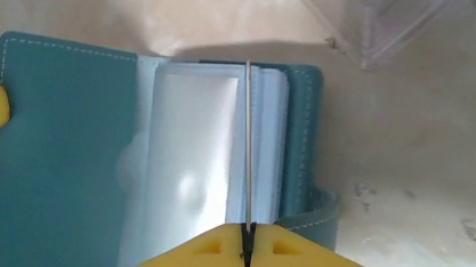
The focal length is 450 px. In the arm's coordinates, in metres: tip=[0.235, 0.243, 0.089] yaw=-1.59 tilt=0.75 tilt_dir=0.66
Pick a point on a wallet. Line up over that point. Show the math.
Wallet: pixel (54, 167)
Going straight down, the gripper lands at: (361, 197)
Gap right in the picture ≈ -0.109 m
Gap up in the picture ≈ 0.010 m
Picture right, in the arm's axes = (cos(yaw), sin(yaw)) = (cos(-1.59), sin(-1.59)) = (-0.019, -1.000)
Picture up, in the arm's axes = (-sin(yaw), cos(yaw)) = (1.000, -0.019)
Move = gap right * picture right + gap up * picture up = -0.109 * (-0.019, -1.000) + 0.010 * (1.000, -0.019) = (0.012, 0.109) m
New position = tip + move = (0.235, 0.243) + (0.012, 0.109) = (0.247, 0.352) m
Length of the move = sqrt(0.012^2 + 0.109^2) = 0.110 m
Lined up already (within 0.02 m)? 0.110 >= 0.02, so no
